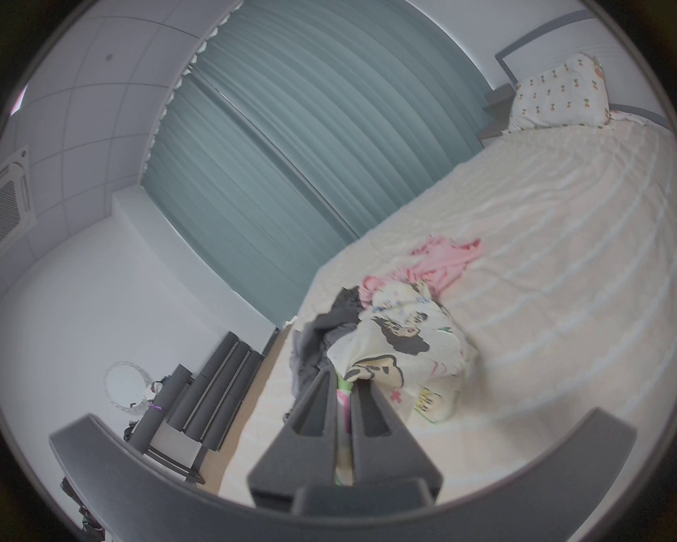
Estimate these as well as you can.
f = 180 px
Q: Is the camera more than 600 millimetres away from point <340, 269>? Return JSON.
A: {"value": true}
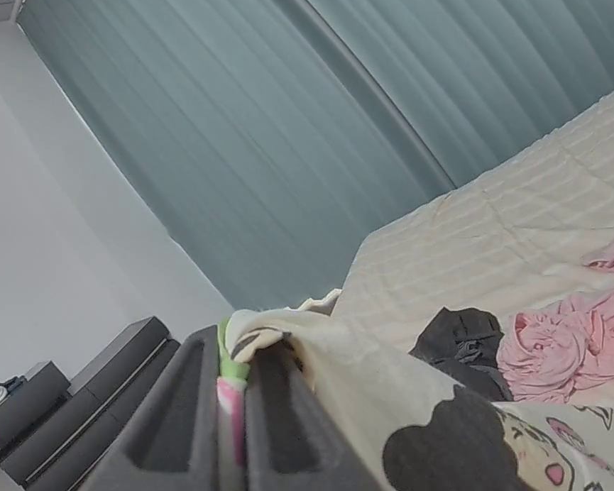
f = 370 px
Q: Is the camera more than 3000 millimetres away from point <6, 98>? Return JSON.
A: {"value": false}
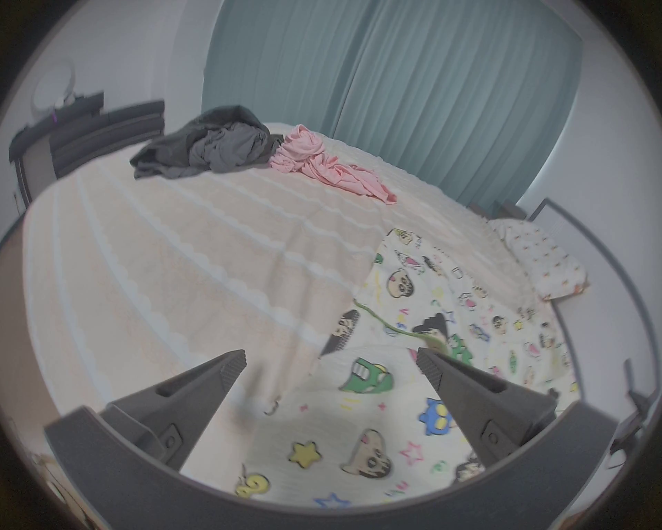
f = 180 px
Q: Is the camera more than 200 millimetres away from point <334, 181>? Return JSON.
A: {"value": true}
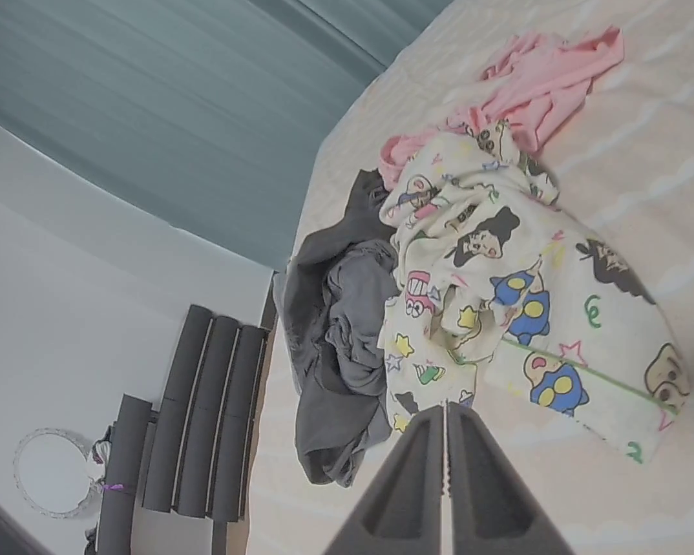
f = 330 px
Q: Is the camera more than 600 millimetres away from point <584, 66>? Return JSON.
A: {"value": false}
